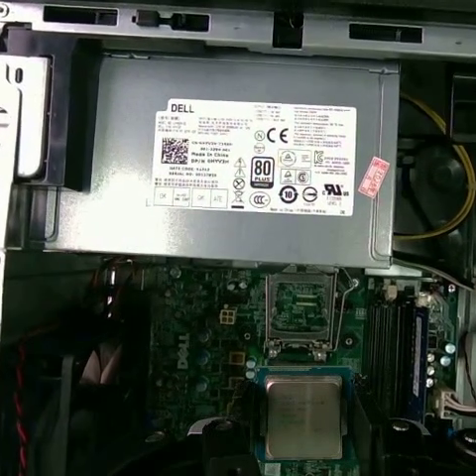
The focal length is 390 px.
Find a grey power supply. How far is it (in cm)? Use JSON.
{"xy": [243, 149], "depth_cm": 15.2}
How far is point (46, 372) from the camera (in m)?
0.15
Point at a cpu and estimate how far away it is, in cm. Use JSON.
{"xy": [303, 415], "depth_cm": 14.9}
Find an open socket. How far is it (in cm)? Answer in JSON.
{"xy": [300, 310], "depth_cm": 29.2}
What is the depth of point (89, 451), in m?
0.17
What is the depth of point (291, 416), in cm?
14.9
